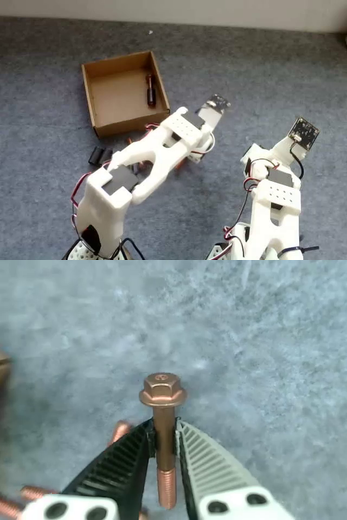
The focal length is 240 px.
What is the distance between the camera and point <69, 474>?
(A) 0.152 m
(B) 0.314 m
A
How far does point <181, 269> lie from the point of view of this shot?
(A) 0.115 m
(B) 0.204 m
A
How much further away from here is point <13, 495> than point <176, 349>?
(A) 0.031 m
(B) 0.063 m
A
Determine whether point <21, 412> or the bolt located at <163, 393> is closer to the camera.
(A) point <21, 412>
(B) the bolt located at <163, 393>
B
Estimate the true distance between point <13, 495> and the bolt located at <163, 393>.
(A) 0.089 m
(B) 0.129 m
B
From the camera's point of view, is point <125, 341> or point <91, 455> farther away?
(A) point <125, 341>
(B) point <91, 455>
B
